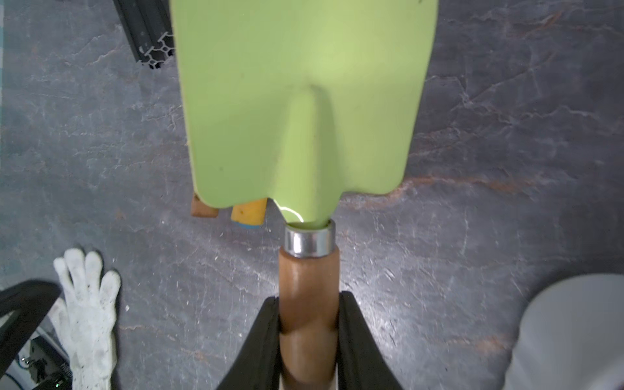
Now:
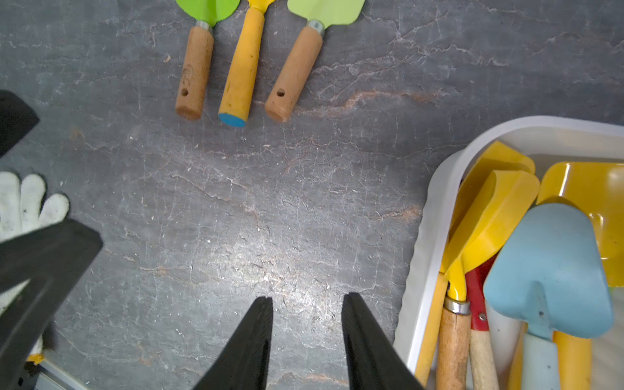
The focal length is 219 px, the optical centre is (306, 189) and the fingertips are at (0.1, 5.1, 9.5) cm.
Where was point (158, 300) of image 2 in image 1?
[198, 383]
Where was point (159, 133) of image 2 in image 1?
[186, 219]
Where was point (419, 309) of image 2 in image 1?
out of view
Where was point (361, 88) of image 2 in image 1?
[411, 172]
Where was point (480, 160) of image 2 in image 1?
out of view
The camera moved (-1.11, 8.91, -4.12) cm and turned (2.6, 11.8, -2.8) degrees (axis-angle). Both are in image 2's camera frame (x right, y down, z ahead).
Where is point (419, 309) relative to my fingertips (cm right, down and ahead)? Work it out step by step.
Same point in image 1: out of view, so can't triangulate
Depth by eye ≈ 14.4 cm
Right of the camera ≈ 7.4 cm
Down from the camera ≈ 7.4 cm
From the fingertips = (right, down, depth) − fingertips = (7.4, 7.4, 14.4) − (0.1, 5.1, 9.5) = (7.3, 2.3, 4.9) cm
Is that point where the fingertips would close? no
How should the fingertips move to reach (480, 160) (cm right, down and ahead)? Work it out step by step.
Same point in image 1: out of view, so can't triangulate
Depth by eye ≈ 14.4 cm
Right of the camera = (x − centre x) × depth / focal length = (480 − 306) × 14.4 / 219 = 11.4 cm
Down from the camera = (y − centre y) × depth / focal length = (160 − 189) × 14.4 / 219 = -1.9 cm
From the fingertips = (right, down, depth) − fingertips = (11.4, -1.9, 14.4) − (0.1, 5.1, 9.5) = (11.3, -7.0, 4.9) cm
Is that point where the fingertips would close? no
